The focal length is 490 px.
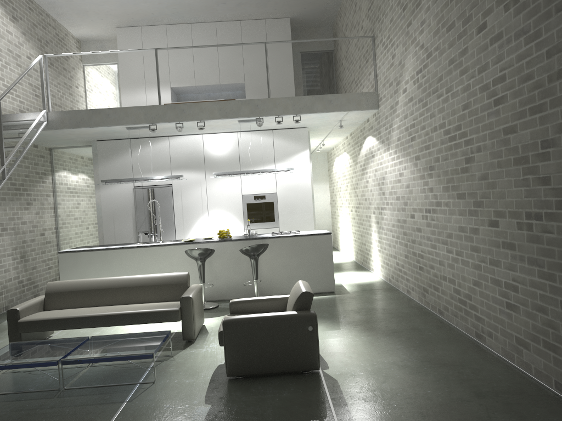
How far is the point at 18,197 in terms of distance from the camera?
884 cm

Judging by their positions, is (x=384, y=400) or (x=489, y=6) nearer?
(x=384, y=400)

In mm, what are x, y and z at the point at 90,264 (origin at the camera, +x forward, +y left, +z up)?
(7795, 3046, -866)

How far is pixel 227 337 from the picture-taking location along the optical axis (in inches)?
167

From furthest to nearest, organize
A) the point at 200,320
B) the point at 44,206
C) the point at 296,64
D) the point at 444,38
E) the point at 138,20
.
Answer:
the point at 296,64, the point at 138,20, the point at 44,206, the point at 200,320, the point at 444,38

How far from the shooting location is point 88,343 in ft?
15.8

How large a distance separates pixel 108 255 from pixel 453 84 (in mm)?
5693

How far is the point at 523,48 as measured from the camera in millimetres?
3683

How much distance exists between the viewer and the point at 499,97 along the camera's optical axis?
410cm

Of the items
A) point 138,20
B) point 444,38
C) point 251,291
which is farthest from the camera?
point 138,20

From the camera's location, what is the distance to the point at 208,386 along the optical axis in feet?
13.6

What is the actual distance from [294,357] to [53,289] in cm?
353

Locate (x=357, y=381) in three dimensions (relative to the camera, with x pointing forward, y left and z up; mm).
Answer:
(4027, -633, -1419)

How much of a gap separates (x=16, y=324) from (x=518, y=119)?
548cm

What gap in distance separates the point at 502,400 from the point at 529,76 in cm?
238

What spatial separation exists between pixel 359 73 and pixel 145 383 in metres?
7.39

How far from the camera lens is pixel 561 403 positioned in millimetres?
3383

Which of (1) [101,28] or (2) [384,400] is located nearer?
(2) [384,400]

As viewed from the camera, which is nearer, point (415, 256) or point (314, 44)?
point (415, 256)

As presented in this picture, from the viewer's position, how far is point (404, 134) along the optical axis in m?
6.93

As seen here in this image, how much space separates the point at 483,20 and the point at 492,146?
112 cm

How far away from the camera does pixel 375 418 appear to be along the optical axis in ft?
11.0

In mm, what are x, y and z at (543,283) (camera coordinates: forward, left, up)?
(3626, -1956, -546)
